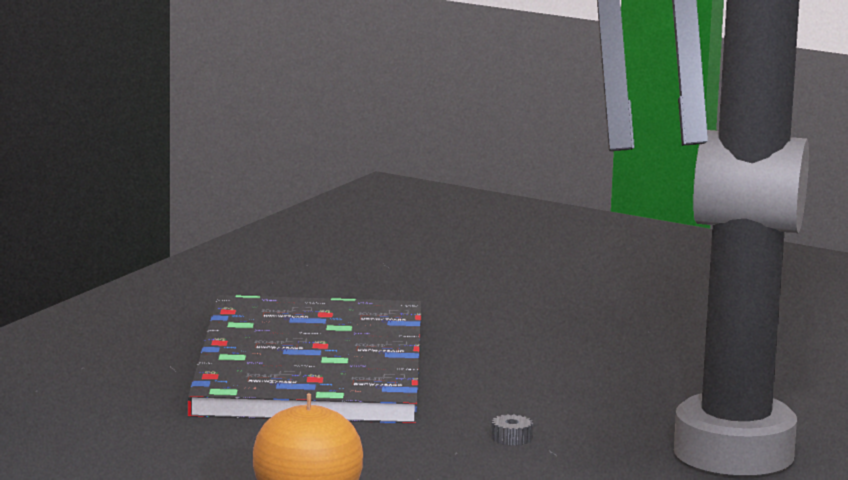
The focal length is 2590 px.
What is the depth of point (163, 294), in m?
2.035
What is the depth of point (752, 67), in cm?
162.6
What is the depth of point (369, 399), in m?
1.772
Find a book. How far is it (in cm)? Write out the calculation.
Pixel: (309, 356)
Opposite edges: (200, 355), (418, 362)
Size in pixels = sqrt((418 - 200)^2 + (362 - 355)^2) = 218 px
True size ≈ 15.6 cm
Distance = focal length * true size / size in pixels = 2590 * 15.6 / 218 = 185.3 cm
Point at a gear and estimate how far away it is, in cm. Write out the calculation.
Pixel: (511, 430)
Opposite edges: (491, 430), (532, 430)
Size in pixels = 532 - 491 = 41 px
True size ≈ 2.8 cm
Distance = focal length * true size / size in pixels = 2590 * 2.8 / 41 = 176.9 cm
